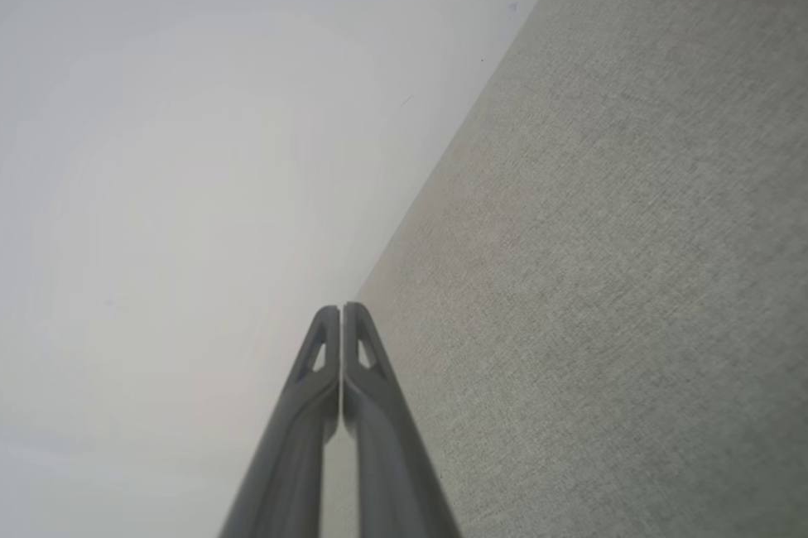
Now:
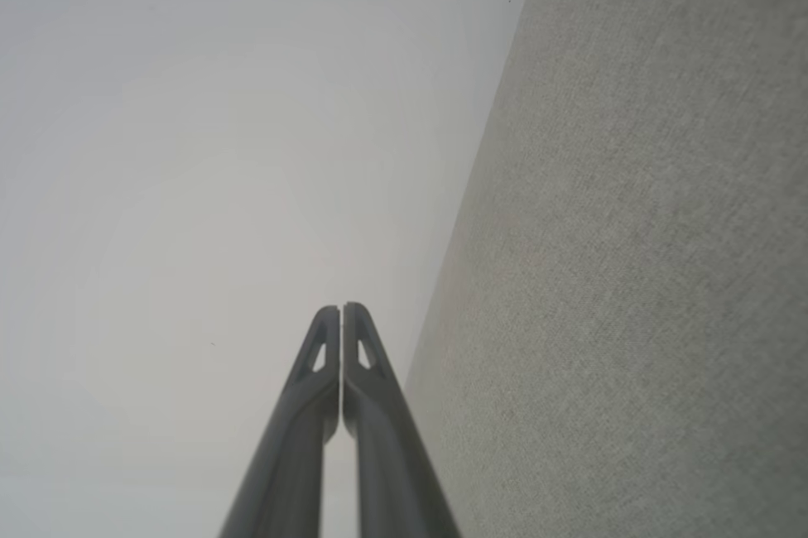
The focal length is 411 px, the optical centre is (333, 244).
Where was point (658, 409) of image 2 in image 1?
[528, 440]
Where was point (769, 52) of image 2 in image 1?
[675, 180]
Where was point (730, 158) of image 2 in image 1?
[627, 253]
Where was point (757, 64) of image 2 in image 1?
[664, 186]
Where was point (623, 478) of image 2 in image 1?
[488, 494]
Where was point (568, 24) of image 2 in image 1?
[529, 102]
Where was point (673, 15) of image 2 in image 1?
[613, 126]
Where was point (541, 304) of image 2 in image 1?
[451, 335]
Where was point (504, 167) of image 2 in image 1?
[446, 207]
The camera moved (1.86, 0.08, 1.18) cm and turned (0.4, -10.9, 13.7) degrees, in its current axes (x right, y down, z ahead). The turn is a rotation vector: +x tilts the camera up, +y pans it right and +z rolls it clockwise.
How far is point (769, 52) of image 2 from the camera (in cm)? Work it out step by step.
In image 1: (675, 180)
Lens distortion: too large to triangulate
Depth by eye ≈ 12.6 cm
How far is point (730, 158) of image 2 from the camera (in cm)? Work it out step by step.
In image 1: (627, 253)
Lens distortion: too large to triangulate
Depth by eye ≈ 13.8 cm
